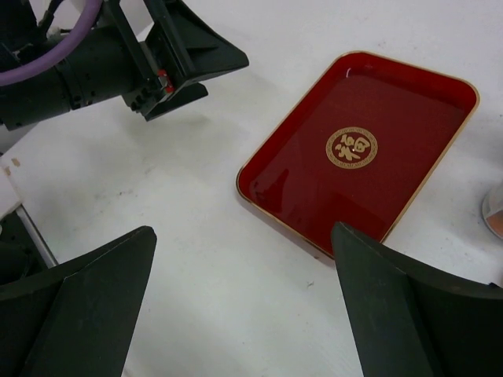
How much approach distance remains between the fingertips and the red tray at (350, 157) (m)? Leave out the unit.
0.165
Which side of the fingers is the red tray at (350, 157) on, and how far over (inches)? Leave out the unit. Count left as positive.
-4.4
